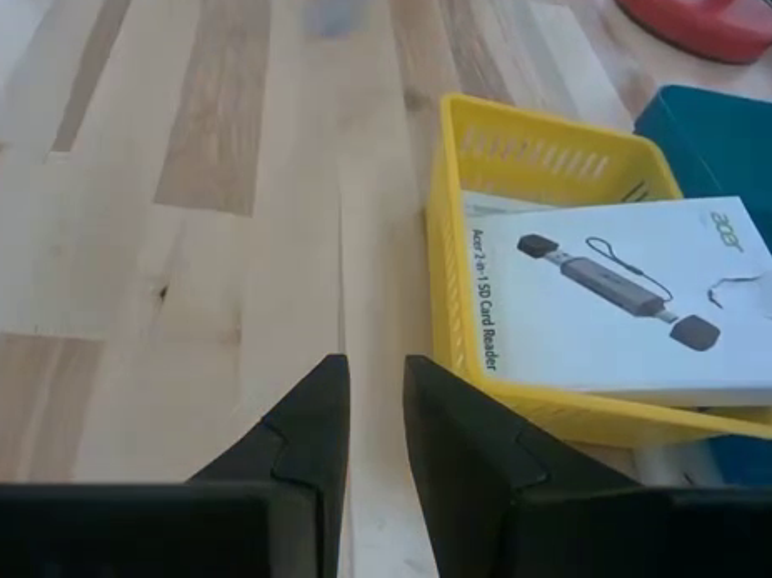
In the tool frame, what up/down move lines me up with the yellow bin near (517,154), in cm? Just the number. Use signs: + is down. -2.2
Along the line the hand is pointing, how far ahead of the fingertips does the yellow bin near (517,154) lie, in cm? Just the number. 17.7
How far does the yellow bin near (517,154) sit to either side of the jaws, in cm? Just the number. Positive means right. 8.4
